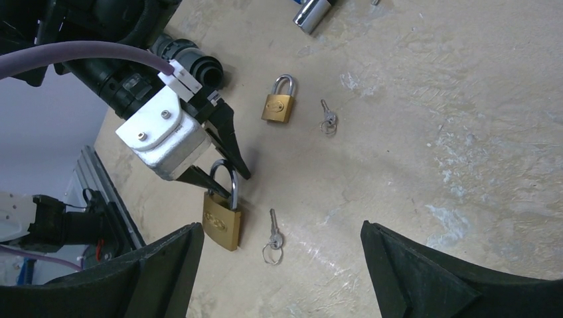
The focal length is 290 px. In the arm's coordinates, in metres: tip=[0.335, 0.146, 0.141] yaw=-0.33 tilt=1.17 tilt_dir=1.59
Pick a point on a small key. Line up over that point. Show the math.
Small key: at (276, 238)
Where the gripper would land: (377, 241)
Offset right in the picture ≈ -0.110 m
Offset up in the picture ≈ 0.007 m
Picture right, in the arm's axes = (cos(yaw), sin(yaw)) = (cos(-0.33), sin(-0.33)) = (0.946, -0.324)
Picture up, in the arm's axes = (-sin(yaw), cos(yaw)) = (0.324, 0.946)
Move = offset right × picture right + offset up × picture up = -0.110 × (0.946, -0.324) + 0.007 × (0.324, 0.946) = (-0.102, 0.042) m
Target = tip + move = (0.335, 0.146) + (-0.102, 0.042) = (0.233, 0.188) m
Length of the move = √((-0.102)² + 0.042²) = 0.110 m
Lined up already (within 0.02 m)? 0.110 ≥ 0.02, so no
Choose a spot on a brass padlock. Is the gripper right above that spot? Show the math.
Brass padlock: at (278, 106)
Where the gripper would land: (377, 241)
Offset right in the picture ≈ -0.095 m
Offset up in the picture ≈ 0.153 m
Picture right, in the arm's axes = (cos(yaw), sin(yaw)) = (cos(-0.33), sin(-0.33)) = (0.946, -0.324)
Picture up, in the arm's axes = (-sin(yaw), cos(yaw)) = (0.324, 0.946)
Move = offset right × picture right + offset up × picture up = -0.095 × (0.946, -0.324) + 0.153 × (0.324, 0.946) = (-0.040, 0.176) m
Target = tip + move = (0.335, 0.146) + (-0.040, 0.176) = (0.295, 0.322) m
Length of the move = √((-0.040)² + 0.176²) = 0.180 m
Lined up (within 0.02 m)? 0.180 ≥ 0.02, so no
